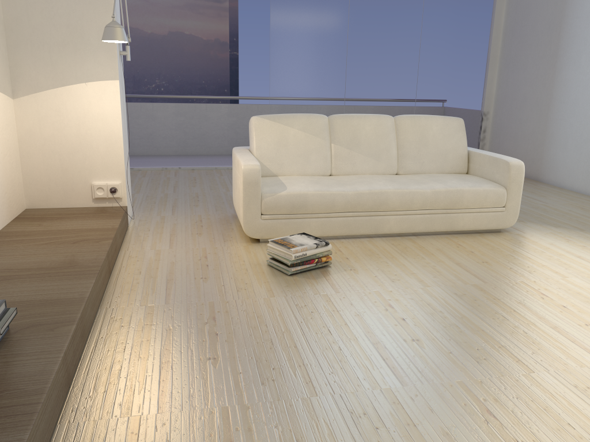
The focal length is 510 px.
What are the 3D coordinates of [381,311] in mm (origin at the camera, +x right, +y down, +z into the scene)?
(433, 453, 2568)

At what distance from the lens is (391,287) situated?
2.87 meters

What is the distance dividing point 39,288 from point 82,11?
6.91 feet

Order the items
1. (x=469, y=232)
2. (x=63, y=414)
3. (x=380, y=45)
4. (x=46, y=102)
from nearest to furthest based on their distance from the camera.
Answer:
(x=63, y=414)
(x=46, y=102)
(x=469, y=232)
(x=380, y=45)

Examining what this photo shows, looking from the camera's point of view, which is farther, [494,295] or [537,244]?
[537,244]

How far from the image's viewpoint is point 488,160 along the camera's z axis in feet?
13.6

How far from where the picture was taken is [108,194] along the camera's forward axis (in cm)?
382

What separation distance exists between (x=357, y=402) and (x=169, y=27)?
11195 mm

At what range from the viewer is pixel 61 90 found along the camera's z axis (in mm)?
3585

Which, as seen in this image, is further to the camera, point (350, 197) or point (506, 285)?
point (350, 197)

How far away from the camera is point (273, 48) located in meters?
6.31

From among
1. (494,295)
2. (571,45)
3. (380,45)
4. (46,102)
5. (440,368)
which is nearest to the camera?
(440,368)

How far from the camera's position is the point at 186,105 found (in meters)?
7.33

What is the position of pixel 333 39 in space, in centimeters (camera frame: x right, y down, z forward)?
(48, -228, 644)

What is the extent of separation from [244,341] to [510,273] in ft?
5.88

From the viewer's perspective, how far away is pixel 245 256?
3324 millimetres

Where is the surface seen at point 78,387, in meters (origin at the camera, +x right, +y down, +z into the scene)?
(-0.80, 0.61, 1.88)

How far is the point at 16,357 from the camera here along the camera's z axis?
1761mm

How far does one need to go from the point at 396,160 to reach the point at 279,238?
1.57 meters

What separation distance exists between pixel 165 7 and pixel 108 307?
33.7 feet

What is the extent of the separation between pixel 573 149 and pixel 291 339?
188 inches

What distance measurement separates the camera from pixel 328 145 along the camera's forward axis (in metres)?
4.14

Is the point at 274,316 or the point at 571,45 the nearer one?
the point at 274,316
